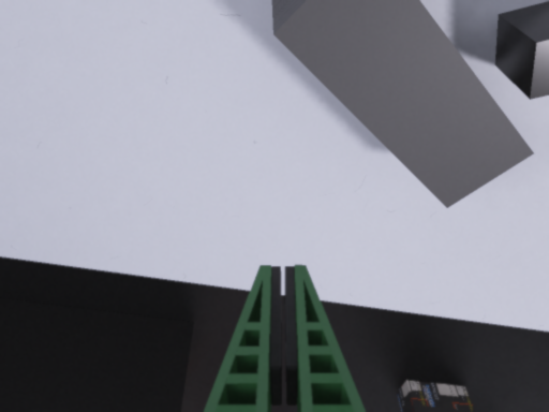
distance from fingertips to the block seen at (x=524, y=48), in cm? 19.7
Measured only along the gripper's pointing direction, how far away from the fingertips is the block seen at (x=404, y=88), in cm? 13.0
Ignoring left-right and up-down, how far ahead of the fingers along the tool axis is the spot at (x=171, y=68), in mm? 183
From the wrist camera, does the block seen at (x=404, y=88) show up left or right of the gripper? right
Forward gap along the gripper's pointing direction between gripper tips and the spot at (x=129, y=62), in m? 0.182
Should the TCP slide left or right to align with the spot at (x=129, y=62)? left
